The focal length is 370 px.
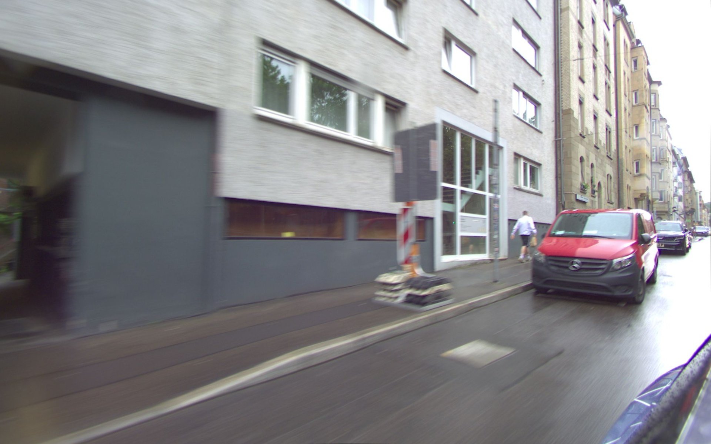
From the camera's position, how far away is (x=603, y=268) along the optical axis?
6.73 m

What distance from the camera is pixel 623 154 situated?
3182cm

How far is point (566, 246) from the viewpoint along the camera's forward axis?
7.35 meters

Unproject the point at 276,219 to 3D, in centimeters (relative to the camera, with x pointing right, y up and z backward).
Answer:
(-146, -4, -723)

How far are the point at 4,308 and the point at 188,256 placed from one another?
5.09m

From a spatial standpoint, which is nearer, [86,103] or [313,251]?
[86,103]

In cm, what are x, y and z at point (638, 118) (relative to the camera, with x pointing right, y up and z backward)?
(2798, 934, -3576)

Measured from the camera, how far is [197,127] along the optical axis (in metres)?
5.66

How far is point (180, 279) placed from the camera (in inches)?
213

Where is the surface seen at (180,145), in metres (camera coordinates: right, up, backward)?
(-2.52, 1.04, -5.45)

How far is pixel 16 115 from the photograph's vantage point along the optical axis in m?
5.93

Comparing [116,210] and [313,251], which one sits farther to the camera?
[313,251]

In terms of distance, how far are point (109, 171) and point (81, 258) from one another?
112 centimetres

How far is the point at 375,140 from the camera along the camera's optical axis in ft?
28.8

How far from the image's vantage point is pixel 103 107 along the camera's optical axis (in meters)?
4.79

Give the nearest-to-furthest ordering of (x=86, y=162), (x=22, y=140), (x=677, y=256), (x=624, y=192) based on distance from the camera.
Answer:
(x=86, y=162) → (x=22, y=140) → (x=677, y=256) → (x=624, y=192)

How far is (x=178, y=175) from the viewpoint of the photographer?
5.42 m

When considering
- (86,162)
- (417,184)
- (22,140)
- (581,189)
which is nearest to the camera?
(86,162)

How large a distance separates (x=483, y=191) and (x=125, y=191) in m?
10.8

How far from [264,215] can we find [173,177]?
6.53 ft

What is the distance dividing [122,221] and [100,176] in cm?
61

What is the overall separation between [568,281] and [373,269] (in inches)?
155

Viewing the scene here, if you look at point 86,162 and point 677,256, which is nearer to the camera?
point 86,162
